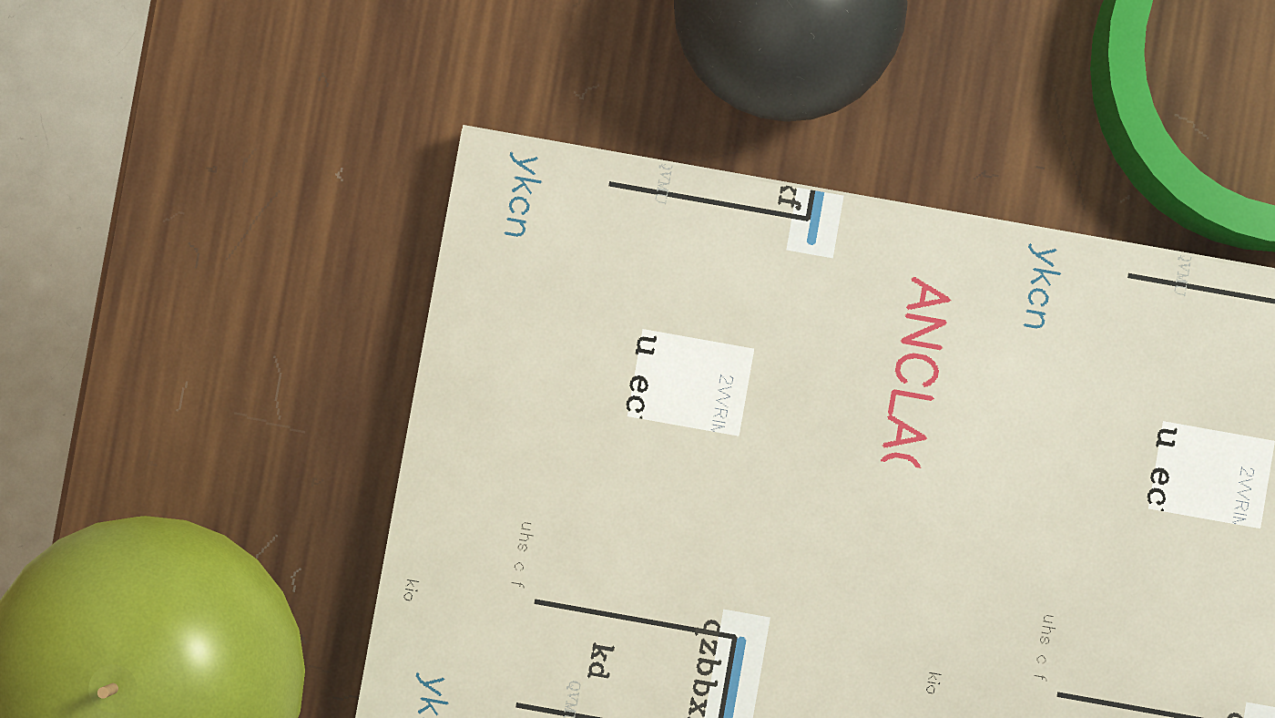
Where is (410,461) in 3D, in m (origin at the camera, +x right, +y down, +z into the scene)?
(-0.056, 0.025, 0.610)

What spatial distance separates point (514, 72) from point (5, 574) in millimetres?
748

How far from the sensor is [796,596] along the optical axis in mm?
609

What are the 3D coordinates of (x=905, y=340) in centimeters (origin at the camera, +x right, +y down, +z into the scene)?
(6.6, -0.5, 61.1)

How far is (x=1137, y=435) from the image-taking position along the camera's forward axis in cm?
61.0

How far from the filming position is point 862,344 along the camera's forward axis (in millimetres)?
611

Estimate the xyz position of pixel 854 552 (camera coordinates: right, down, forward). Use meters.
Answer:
(0.054, 0.048, 0.609)

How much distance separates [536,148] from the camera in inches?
24.14

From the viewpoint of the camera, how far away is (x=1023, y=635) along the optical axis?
608 mm

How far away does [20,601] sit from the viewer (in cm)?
56.7

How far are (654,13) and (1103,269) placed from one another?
131mm

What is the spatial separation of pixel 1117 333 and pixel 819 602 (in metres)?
0.10

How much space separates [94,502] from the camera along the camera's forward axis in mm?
625

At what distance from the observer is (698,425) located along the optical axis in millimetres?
610

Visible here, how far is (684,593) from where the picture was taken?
60.9 cm

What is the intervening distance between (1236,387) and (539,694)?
18.8 cm

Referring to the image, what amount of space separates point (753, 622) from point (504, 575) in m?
0.06

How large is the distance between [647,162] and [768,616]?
0.12 m
